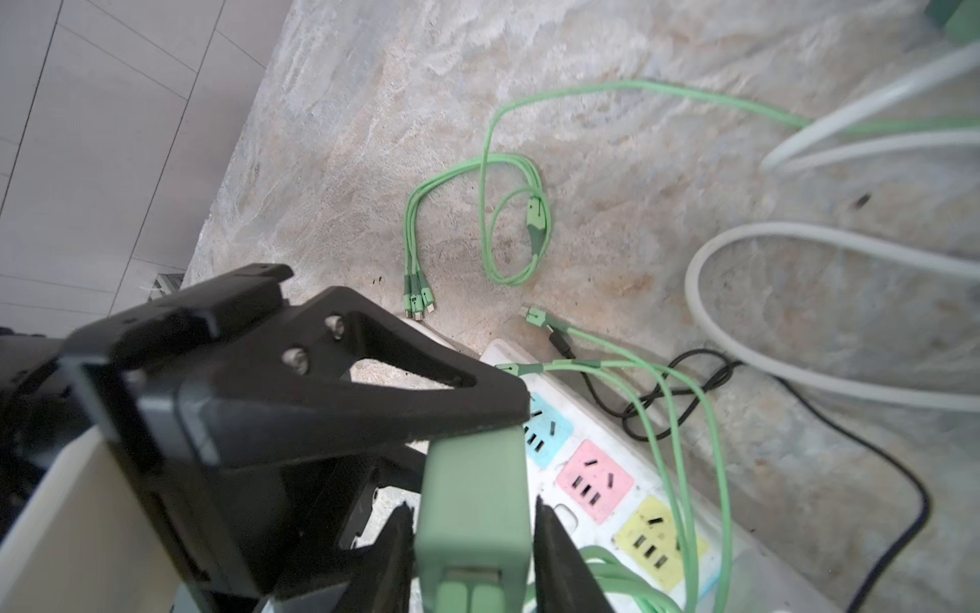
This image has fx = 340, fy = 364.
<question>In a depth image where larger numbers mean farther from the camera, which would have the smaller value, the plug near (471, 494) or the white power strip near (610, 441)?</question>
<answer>the plug</answer>
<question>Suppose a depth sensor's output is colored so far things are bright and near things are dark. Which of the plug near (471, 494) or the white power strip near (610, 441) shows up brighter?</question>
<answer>the white power strip</answer>
